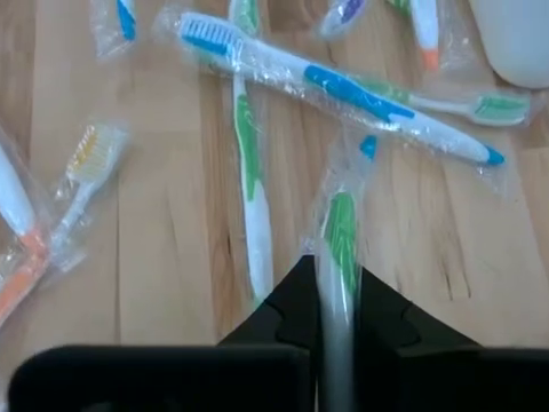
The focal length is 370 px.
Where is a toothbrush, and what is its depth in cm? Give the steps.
Pixel: (214, 38)
Edge pixels: (179, 25), (492, 165)
Apparent size = √((492 − 179)² + (165 − 25)²) = 343 px
Physical size ≈ 17.9 cm
Distance = focal length × physical size / apparent size = 370 × 17.9 / 343 = 19.3 cm
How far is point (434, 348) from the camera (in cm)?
5.7
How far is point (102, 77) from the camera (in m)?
0.200
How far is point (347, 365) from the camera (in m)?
0.082
